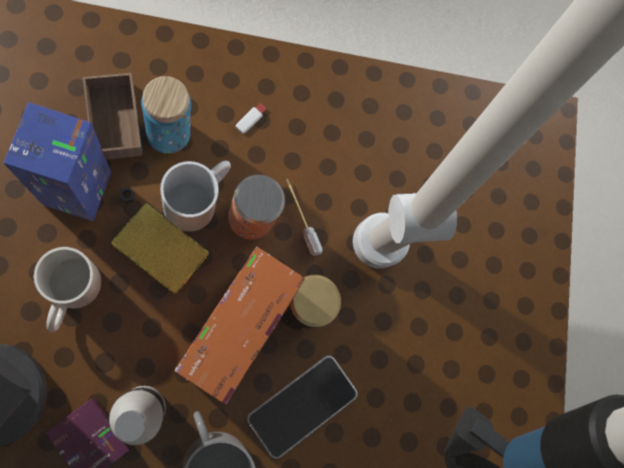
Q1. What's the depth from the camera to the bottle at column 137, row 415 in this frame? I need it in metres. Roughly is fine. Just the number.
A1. 0.66

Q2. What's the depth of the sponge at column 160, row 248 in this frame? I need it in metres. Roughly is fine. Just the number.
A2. 0.90

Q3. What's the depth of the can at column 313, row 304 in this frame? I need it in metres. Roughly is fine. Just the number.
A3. 0.83

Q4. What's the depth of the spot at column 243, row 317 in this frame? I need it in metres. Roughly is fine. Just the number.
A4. 0.72

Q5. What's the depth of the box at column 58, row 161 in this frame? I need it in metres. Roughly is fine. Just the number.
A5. 0.72

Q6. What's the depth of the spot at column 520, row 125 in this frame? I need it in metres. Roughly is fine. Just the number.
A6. 0.55

